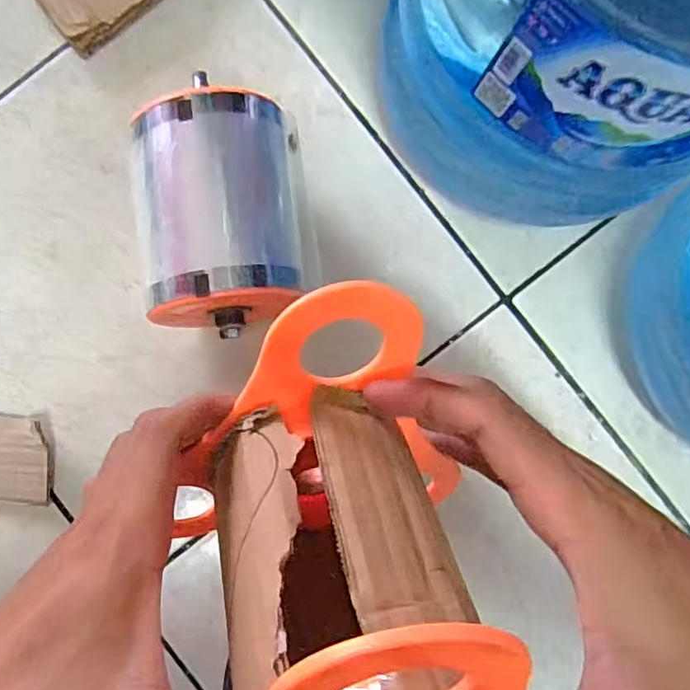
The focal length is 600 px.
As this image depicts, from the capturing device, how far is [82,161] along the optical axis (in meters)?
0.496

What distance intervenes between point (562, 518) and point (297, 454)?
0.288ft

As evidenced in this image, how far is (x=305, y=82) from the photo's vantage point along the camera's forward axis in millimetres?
534

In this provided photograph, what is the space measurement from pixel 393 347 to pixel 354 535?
0.236 feet

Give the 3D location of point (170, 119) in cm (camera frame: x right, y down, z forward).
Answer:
(-12.3, -15.3, 41.2)

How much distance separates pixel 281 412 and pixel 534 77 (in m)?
0.248

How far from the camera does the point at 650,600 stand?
189 millimetres

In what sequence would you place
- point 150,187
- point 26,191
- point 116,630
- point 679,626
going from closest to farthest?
1. point 116,630
2. point 679,626
3. point 150,187
4. point 26,191

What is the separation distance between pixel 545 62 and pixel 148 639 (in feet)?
1.102

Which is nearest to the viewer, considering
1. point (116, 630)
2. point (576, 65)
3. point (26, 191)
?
point (116, 630)

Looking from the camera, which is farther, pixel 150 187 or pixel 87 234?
pixel 87 234

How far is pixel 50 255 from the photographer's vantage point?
1.577 feet

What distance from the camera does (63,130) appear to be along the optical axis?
498 millimetres

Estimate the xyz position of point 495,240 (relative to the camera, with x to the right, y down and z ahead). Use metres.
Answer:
(0.122, -0.086, 0.555)

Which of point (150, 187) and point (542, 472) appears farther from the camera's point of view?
point (150, 187)

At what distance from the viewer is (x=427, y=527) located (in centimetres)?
20.5

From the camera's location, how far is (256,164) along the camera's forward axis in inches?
16.95

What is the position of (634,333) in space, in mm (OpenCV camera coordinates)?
(225, -5, 530)

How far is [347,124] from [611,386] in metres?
0.317

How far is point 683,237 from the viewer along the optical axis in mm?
500

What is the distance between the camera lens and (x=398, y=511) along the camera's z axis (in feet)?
0.662

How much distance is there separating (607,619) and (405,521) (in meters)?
0.064

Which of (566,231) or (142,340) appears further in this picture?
(566,231)
